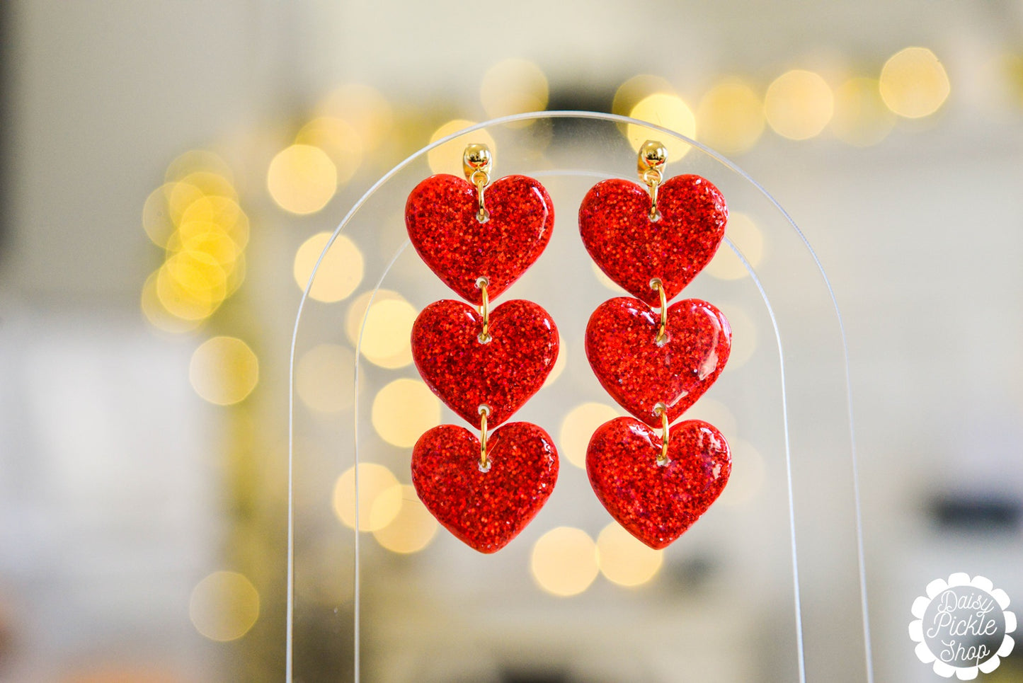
**What would you say the width of the glitter heart pendant at (484, 355) is? Report lengths in centimetres. Number only.**
2.2

**Width across the red heart charm at (475, 238), please. Report lengths in centimetres. Number only.**
2.2

**Check whether the dangle earring at (482, 349) measures more than 1 cm from side to side. Answer yes or no.**
yes

**What distance separates the dangle earring at (482, 349) from the camera? Report lengths in centimetres. Number only.**
16.9

**size check: the gold jump ring at (484, 438) or the dangle earring at (482, 349), which wins?**
dangle earring

